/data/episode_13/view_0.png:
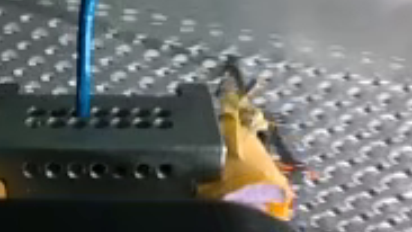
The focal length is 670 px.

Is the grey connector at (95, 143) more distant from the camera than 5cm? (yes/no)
yes
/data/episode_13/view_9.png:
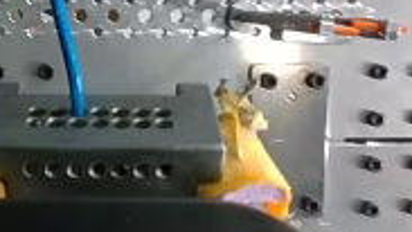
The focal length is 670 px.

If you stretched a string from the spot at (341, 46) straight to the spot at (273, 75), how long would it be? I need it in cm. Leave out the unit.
4.8
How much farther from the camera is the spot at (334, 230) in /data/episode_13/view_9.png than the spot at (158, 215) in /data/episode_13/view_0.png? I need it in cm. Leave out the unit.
38.6
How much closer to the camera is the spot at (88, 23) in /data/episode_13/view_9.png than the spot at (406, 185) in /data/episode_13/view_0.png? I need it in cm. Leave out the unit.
10.5
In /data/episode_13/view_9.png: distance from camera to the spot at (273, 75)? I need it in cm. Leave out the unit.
43.6
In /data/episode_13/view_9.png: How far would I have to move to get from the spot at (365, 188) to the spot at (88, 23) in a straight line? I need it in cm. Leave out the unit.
21.2
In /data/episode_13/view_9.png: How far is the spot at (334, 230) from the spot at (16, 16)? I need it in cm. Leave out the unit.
25.1
